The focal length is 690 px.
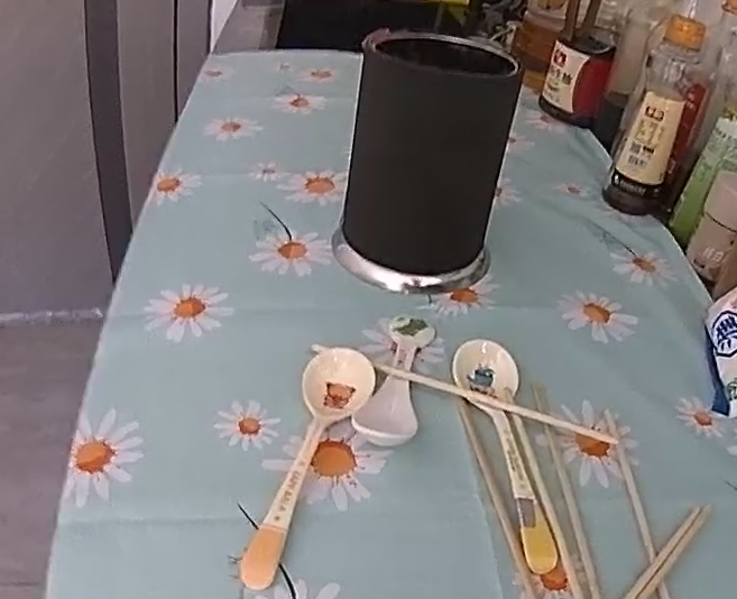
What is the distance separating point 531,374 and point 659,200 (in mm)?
298

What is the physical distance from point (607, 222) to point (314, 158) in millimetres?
281

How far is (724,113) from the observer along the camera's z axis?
0.546m

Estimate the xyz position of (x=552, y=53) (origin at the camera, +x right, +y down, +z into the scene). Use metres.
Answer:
(0.215, -0.316, 0.810)

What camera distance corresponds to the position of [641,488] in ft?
1.213

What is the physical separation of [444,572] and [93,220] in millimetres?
1526

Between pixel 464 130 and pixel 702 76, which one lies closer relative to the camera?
pixel 464 130

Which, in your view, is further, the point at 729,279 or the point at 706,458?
the point at 729,279

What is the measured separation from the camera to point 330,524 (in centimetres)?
33.8

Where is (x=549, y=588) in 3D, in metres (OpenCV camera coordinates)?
(0.089, 0.142, 0.314)

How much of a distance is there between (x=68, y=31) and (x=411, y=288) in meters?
1.221

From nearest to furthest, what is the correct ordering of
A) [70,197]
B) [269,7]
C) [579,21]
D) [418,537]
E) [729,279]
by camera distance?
[418,537] < [729,279] < [579,21] < [269,7] < [70,197]

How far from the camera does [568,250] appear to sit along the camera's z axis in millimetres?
566

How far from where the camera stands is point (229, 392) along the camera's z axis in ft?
1.336

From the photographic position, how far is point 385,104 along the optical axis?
1.433 feet

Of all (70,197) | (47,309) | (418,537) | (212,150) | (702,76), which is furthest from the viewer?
(47,309)

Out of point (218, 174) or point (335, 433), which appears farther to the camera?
point (218, 174)

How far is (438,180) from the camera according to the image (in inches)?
17.91

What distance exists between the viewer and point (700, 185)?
0.574 m

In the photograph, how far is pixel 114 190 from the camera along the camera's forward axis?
157.9 cm

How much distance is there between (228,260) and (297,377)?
0.135 metres

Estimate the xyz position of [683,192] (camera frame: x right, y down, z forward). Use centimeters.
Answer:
(28.8, -11.1, 59.9)

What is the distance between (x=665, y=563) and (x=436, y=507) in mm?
128
